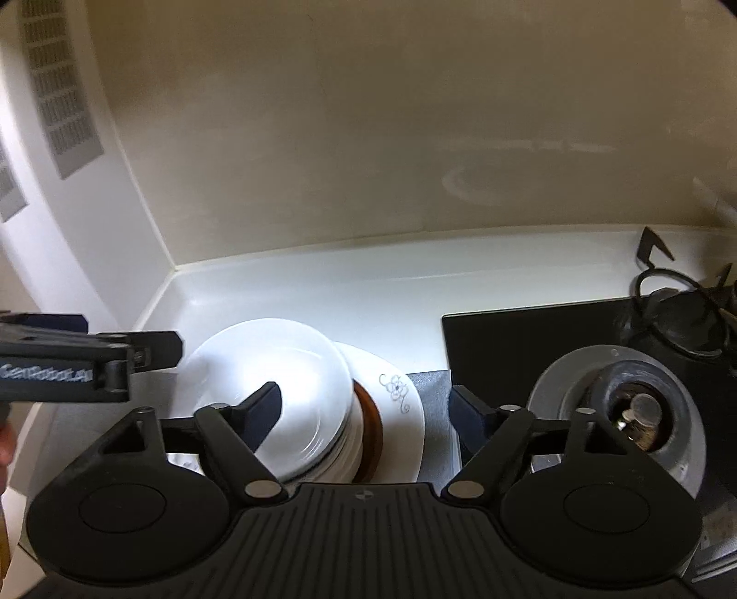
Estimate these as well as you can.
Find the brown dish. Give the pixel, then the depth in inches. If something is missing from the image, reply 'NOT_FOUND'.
371,429, 10 inches
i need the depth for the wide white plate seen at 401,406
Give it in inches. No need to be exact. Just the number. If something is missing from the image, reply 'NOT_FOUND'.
10
